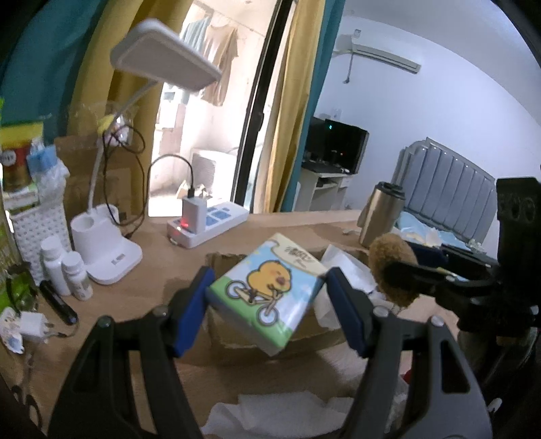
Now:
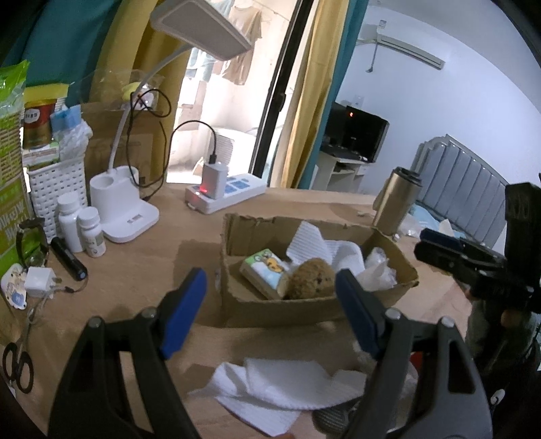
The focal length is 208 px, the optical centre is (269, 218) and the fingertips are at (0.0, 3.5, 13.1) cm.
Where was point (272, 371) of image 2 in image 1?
[266, 405]
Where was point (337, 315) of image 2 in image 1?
[325, 347]
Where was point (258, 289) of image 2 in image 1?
[245, 329]
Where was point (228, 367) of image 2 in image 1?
[222, 406]
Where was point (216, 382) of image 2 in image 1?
[214, 422]
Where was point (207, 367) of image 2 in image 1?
[204, 405]
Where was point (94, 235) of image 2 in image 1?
[79, 280]
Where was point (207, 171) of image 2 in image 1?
[186, 205]
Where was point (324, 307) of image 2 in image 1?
[311, 340]
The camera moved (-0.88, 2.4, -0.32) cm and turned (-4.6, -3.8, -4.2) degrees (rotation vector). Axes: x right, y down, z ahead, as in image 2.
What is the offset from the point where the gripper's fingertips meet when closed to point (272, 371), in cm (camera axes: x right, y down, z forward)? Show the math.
Match in image 1: (266, 405)
Lens distortion: too large to triangulate
Depth: about 14.7 cm
Right of the camera: about 0.3 cm
Down from the camera: about 13.6 cm
From the fingertips = (right, down, depth) - fingertips = (0.3, 13.6, 14.7) - (0.0, 3.5, 13.1) = (0.3, 10.1, 1.6) cm
Would the fingertips close on that exact spot? no
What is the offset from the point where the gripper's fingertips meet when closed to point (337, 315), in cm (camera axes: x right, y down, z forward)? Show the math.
Match in image 1: (325, 347)
Lens distortion: too large to triangulate
Depth: about 21.8 cm
Right of the camera: about 8.1 cm
Down from the camera: about 11.6 cm
From the fingertips = (right, down, depth) - fingertips = (8.1, 11.6, 21.8) - (0.0, 3.5, 13.1) = (8.1, 8.1, 8.7) cm
Would the fingertips close on that exact spot? no
